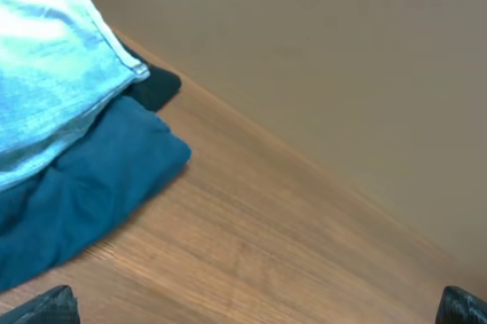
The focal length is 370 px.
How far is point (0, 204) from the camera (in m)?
0.224
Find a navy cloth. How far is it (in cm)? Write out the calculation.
Location: (24, 230)
Edges: (9, 190), (58, 264)
Apparent span = √((58 − 9)² + (264 − 190)²) = 89 px
Actual span ≈ 5.6 cm
Distance from the camera = focal length × actual span ÷ apparent span = 370 × 5.6 ÷ 89 = 23.3 cm
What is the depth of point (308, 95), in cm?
58.2
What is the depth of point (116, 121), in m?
0.365
